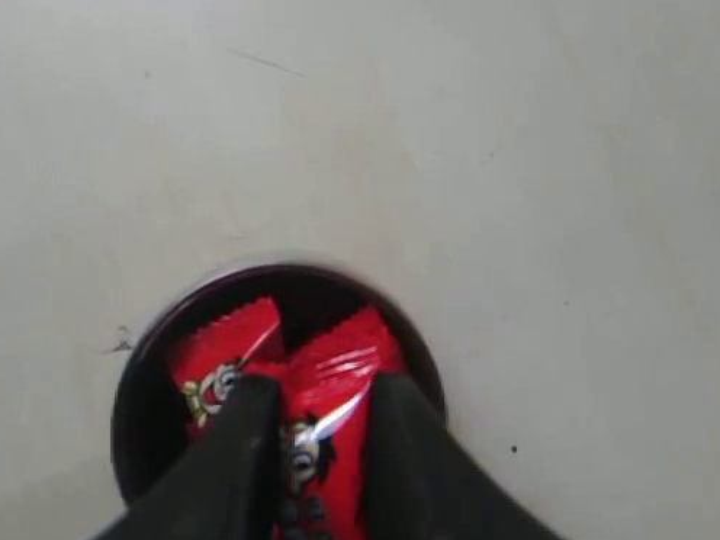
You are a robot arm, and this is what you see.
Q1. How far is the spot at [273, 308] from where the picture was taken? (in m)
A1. 0.145 m

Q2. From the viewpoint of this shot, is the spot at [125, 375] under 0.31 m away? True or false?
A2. True

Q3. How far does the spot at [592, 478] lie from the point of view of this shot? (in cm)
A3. 22.8 cm

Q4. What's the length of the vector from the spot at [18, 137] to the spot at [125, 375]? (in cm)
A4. 11.4 cm

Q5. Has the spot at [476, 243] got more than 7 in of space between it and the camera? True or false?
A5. True

